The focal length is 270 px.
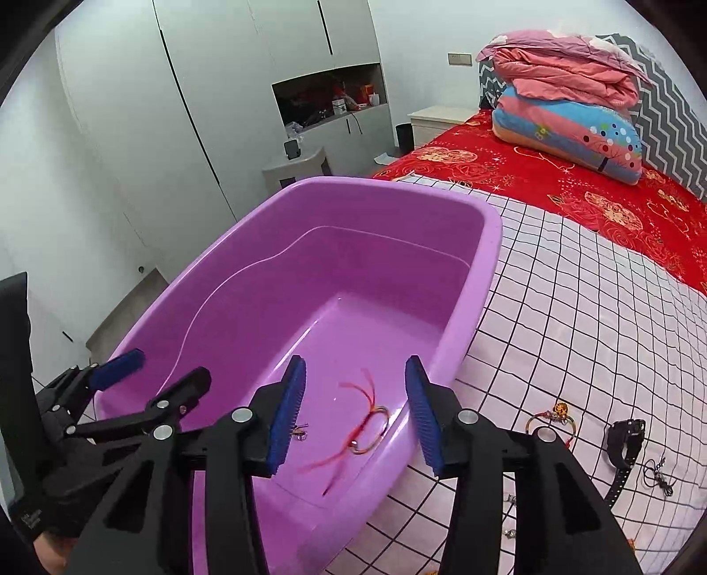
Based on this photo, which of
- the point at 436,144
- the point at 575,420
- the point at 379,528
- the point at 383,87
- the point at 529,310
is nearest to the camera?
the point at 379,528

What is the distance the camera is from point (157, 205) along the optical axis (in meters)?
1.009

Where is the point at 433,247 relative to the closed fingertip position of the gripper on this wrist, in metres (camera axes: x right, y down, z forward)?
(0.080, -0.093, 0.141)

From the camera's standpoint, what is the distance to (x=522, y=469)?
0.067 m

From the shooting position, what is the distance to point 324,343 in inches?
14.62

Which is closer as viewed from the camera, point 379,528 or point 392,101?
point 379,528

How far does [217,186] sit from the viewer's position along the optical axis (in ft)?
3.970

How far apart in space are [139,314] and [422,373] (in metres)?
2.180

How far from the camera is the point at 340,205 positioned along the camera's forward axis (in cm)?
30.7

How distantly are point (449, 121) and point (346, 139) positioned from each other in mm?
748

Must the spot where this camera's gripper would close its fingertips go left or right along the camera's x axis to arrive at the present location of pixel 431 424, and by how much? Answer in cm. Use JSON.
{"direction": "right", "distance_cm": 2.6}

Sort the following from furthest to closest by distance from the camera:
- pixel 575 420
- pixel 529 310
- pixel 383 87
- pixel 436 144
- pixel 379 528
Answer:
1. pixel 383 87
2. pixel 436 144
3. pixel 529 310
4. pixel 575 420
5. pixel 379 528

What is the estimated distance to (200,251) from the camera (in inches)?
51.45

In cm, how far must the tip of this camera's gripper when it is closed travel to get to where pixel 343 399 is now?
20.2

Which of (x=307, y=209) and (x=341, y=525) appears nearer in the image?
(x=341, y=525)

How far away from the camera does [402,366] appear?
32.7 cm

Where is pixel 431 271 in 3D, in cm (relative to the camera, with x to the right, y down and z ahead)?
(8.4, -3.4, 29.1)

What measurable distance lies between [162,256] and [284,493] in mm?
1369

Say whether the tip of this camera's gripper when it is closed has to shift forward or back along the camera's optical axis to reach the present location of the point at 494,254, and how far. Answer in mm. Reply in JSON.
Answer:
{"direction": "forward", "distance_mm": 40}

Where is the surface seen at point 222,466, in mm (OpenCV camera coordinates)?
(-38, 47, 60)

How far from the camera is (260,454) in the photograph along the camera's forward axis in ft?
0.226

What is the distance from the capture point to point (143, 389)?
20.4 centimetres

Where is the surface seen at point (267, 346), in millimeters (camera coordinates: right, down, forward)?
(-117, 59, 344)

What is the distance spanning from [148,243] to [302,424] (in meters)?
1.311

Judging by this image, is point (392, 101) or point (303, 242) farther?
point (392, 101)

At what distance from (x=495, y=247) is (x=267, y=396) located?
17.1cm

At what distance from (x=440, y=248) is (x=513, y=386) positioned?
0.188 meters
